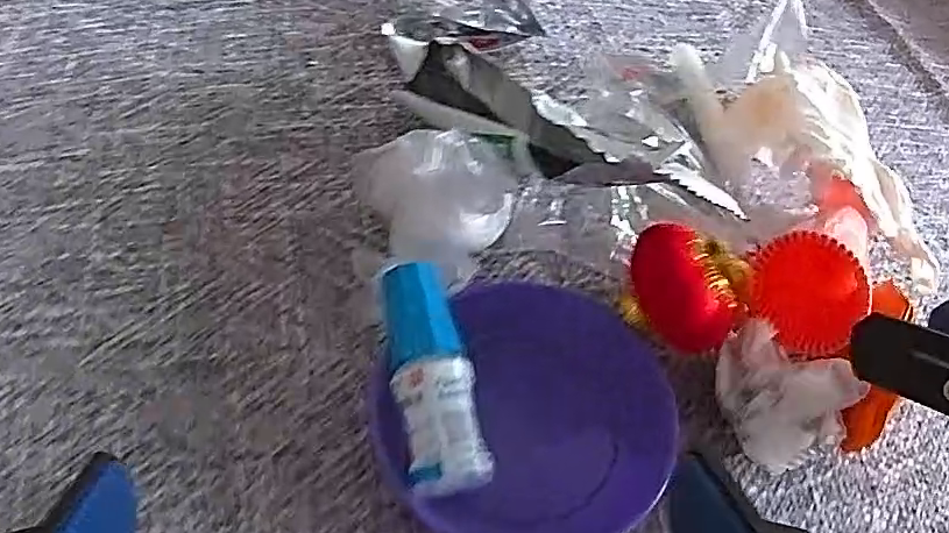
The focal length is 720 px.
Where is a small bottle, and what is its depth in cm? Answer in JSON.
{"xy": [436, 383], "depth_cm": 16.4}
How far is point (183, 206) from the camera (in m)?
0.224
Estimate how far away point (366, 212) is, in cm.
23.0
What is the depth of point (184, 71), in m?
0.269
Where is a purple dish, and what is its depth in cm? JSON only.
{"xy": [578, 414], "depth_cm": 18.4}
